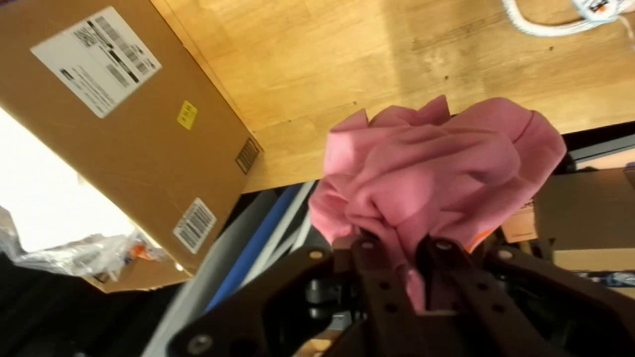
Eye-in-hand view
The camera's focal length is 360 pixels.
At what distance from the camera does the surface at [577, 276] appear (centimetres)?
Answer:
11.0
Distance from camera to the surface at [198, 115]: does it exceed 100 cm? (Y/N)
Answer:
N
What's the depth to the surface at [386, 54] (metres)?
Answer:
0.572
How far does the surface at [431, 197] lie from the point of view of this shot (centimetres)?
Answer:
13.9
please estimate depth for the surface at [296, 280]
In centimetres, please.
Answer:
10.7
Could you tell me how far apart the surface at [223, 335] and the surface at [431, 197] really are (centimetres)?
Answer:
9.0
